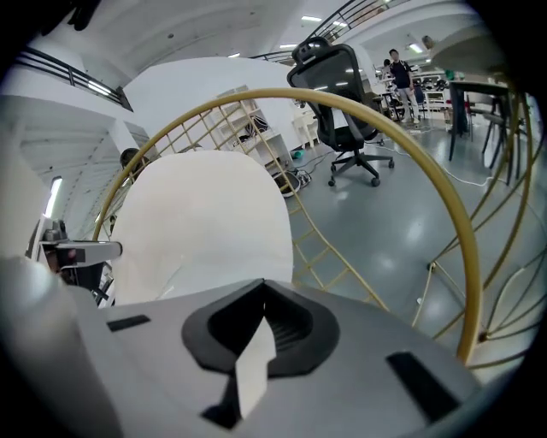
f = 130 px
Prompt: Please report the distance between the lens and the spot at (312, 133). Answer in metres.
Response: 2.73 metres

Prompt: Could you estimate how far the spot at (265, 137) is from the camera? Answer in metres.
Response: 2.16 metres

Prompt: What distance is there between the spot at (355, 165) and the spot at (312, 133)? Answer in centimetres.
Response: 214 centimetres

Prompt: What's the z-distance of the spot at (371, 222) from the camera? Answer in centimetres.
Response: 63 centimetres

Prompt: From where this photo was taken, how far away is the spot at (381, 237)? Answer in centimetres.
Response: 54 centimetres

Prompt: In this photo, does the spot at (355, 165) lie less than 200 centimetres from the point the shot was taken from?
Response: yes

